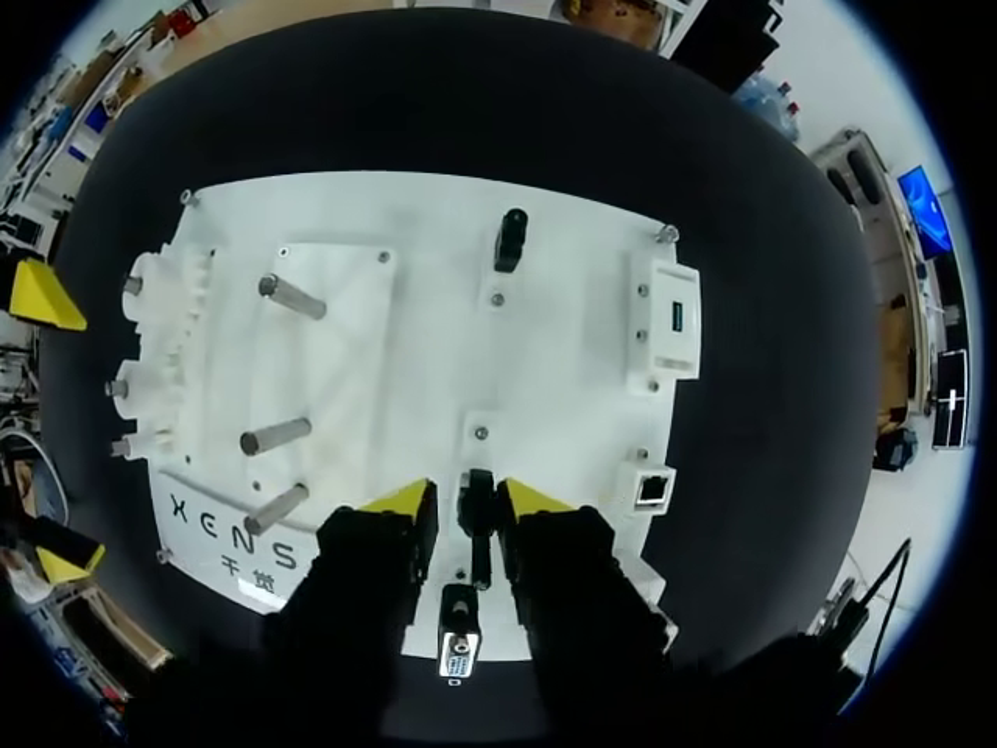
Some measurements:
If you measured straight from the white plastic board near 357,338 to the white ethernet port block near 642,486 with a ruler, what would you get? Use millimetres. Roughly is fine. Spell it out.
one hundred thirty-two millimetres

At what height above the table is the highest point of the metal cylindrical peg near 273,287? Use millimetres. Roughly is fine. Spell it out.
fifty millimetres

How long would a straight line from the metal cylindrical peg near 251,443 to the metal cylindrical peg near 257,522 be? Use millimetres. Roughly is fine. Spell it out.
twenty-eight millimetres

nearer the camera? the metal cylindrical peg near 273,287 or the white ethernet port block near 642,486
the metal cylindrical peg

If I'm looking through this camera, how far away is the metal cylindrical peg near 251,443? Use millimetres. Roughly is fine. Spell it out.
eighty-two millimetres

